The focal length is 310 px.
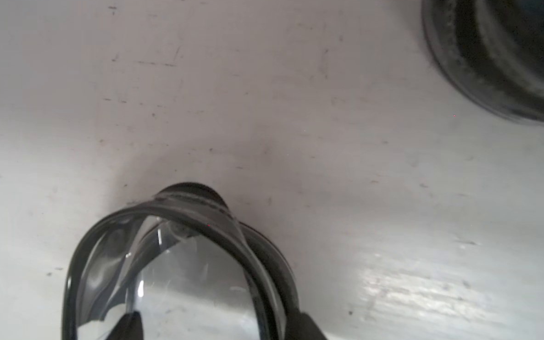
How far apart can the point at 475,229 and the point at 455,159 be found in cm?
2.3

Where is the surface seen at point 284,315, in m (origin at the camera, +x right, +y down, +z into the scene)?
(0.003, 0.044, 0.106)

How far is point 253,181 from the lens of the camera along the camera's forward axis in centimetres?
11.9

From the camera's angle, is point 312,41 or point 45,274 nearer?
point 312,41

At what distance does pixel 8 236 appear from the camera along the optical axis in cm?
13.0

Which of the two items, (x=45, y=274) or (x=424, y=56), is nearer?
(x=424, y=56)

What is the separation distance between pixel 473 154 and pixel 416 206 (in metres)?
0.023

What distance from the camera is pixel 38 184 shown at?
12.4 centimetres

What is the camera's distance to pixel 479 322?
123 millimetres

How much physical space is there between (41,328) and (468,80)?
19.7cm

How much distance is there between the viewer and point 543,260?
11.8cm

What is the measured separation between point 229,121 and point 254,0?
0.135 ft

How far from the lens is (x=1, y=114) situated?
0.120 metres

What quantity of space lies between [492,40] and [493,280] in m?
0.076

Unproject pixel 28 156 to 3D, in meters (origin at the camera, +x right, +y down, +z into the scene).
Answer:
(-0.111, -0.006, 0.122)

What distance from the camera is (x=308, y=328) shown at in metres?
0.091

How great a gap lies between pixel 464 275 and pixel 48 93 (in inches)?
6.74

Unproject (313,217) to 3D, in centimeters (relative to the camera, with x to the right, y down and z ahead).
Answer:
(1.4, 1.6, 12.0)

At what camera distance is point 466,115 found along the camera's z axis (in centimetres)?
11.1

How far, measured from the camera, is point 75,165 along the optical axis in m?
0.122
